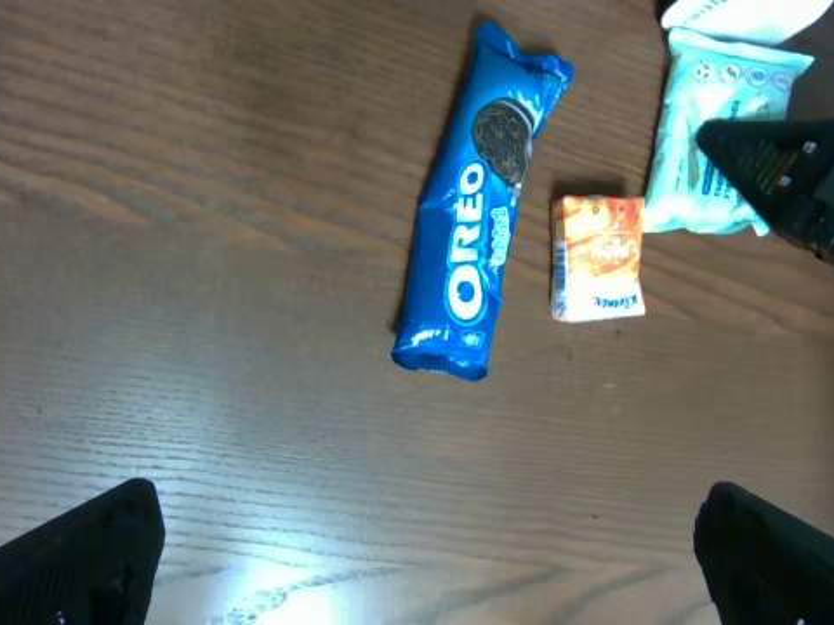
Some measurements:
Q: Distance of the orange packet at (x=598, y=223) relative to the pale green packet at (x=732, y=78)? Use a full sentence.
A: The segment joining the pale green packet at (x=732, y=78) and the orange packet at (x=598, y=223) has a length of 0.135 m.
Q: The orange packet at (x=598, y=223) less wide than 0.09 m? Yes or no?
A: yes
